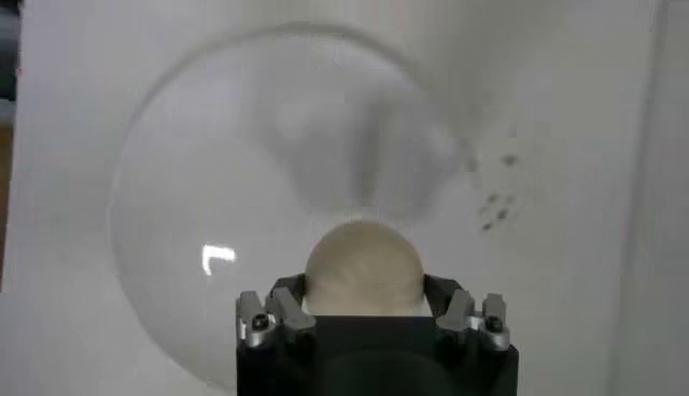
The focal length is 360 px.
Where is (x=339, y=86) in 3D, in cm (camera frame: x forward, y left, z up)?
(31.8, 0.8, 10.3)

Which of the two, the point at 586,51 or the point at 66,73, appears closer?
the point at 66,73

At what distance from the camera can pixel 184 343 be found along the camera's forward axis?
30.6 cm

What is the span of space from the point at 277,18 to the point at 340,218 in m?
0.189

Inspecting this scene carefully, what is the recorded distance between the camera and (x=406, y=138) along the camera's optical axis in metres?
0.331

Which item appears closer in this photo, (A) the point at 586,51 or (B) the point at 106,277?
(B) the point at 106,277

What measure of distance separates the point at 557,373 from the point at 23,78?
0.568m

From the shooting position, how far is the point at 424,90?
0.323 metres

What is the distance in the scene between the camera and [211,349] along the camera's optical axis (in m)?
0.311

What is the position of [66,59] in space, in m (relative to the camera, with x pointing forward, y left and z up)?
(0.294, 0.235, 0.118)

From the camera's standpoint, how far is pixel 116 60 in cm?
30.0

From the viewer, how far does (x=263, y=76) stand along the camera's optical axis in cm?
30.6

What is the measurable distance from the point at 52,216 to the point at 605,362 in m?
0.553

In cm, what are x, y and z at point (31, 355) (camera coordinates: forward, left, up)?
(30.1, 26.8, -13.0)

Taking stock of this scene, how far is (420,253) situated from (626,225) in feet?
0.755

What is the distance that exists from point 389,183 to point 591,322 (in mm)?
267

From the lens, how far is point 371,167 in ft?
1.091

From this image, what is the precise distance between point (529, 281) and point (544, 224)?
60mm

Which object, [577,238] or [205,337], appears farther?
[577,238]

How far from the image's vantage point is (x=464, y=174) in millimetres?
336

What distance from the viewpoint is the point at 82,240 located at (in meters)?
0.302
